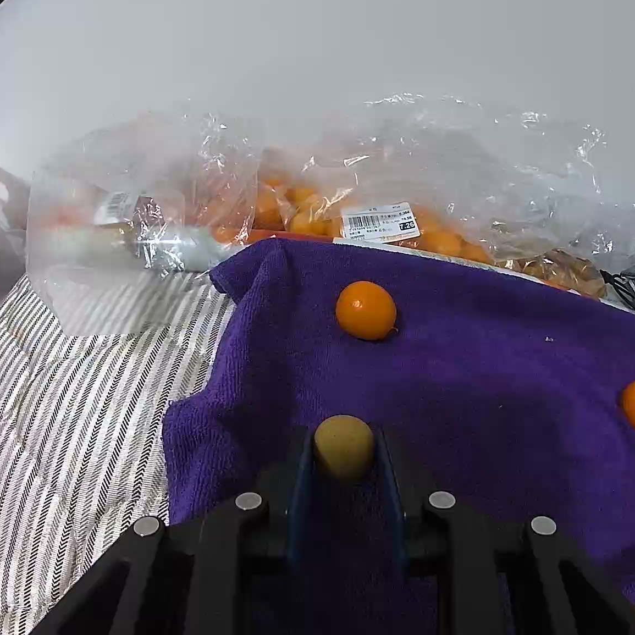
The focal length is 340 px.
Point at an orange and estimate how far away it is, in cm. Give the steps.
Pixel: (365, 307)
Edge pixels: (337, 301), (395, 319)
Span in the image = √((395 - 337)² + (319 - 301)²) = 61 px
True span ≈ 3.3 cm
Distance from the camera = focal length · true span / span in the image = 340 · 3.3 / 61 = 18.4 cm
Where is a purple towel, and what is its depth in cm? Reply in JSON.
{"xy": [500, 379], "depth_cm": 18.5}
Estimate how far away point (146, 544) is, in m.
0.06
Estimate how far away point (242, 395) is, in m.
0.12
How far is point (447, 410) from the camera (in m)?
0.17
